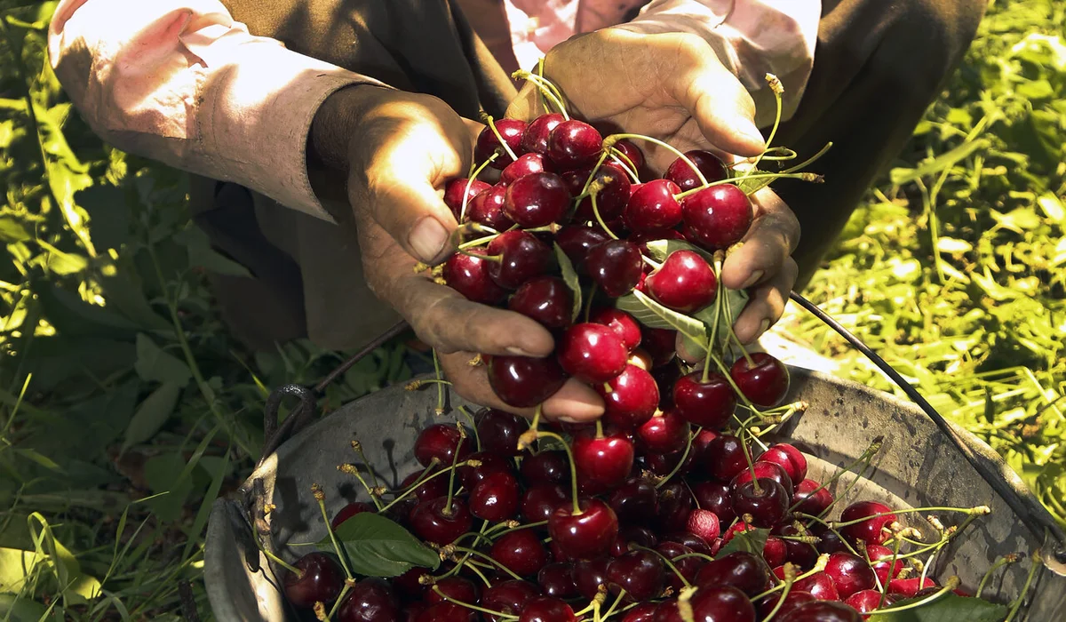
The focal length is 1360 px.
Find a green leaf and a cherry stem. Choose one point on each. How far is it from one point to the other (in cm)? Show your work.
Green leaf: pixel (380, 546), depth ~ 47.9 cm
Cherry stem: pixel (571, 469), depth ~ 47.1 cm
Difference across the image ~ 7.3 cm
Depth difference = 47.9 - 47.1 = 0.8 cm
Straight-line distance = sqrt(difference across the image**2 + depth difference**2) = sqrt(7.3**2 + 0.8**2) = 7.3 cm
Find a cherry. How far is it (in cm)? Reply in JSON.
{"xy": [524, 378], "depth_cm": 43.9}
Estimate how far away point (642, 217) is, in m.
0.477
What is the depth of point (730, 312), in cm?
47.0
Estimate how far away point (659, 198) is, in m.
0.471
